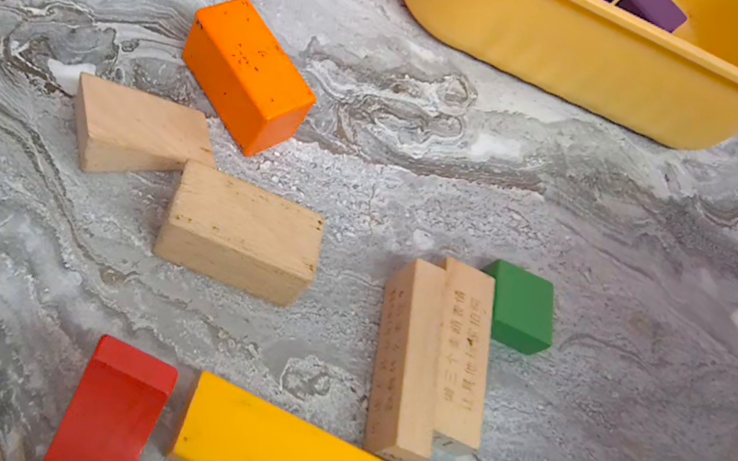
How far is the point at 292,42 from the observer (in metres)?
0.327

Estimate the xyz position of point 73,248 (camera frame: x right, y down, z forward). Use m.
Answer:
(-0.115, 0.006, 0.221)

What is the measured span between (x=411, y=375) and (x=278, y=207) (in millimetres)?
78

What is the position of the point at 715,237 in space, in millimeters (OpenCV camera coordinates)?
(189, 4, 419)

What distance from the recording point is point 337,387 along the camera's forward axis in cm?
25.5

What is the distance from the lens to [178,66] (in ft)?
0.930

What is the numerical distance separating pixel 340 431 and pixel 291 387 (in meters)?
0.025

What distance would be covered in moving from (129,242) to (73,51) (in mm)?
92

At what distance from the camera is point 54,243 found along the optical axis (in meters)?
0.218

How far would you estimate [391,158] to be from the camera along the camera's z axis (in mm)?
325

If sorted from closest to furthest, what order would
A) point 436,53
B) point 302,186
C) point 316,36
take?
1. point 302,186
2. point 316,36
3. point 436,53

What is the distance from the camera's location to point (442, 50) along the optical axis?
380 mm

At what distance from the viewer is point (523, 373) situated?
12.02 inches

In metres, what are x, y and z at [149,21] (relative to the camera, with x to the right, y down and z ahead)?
(-0.107, -0.096, 0.286)

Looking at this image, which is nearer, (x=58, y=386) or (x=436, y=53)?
(x=58, y=386)

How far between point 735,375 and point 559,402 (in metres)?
0.118

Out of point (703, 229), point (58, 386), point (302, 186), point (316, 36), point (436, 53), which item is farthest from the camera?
point (703, 229)

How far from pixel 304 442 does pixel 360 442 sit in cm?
3.5

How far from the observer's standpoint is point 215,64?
27.0 centimetres

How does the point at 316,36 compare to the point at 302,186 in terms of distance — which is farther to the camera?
the point at 316,36

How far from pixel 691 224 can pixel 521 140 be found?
11.2 centimetres

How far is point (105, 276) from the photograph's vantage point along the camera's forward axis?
0.223 m
